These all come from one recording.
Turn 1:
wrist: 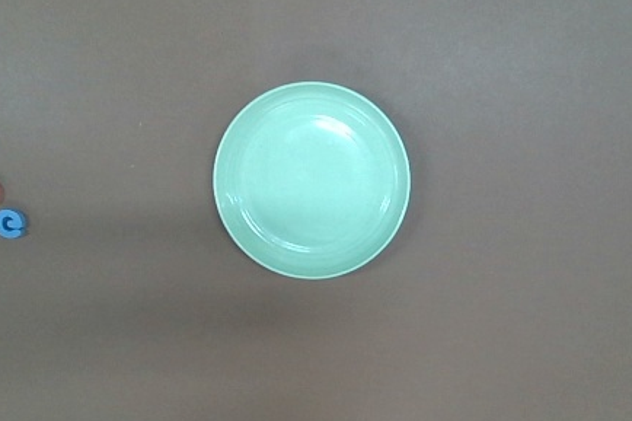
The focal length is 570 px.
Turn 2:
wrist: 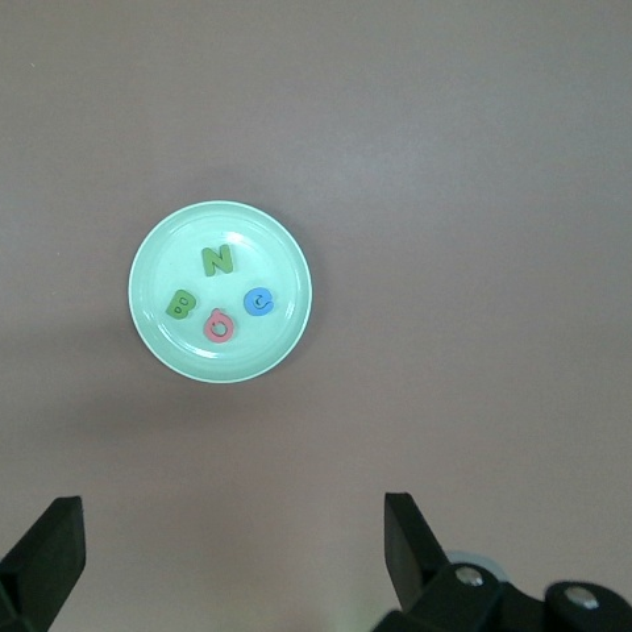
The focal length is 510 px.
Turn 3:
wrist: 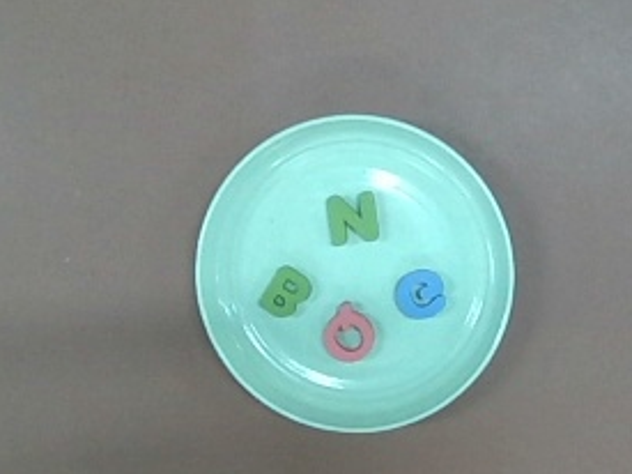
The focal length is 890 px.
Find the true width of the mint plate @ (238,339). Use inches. Roughly 7.9 inches.
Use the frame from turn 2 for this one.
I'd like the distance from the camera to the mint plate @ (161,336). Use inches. Roughly 22.4 inches.
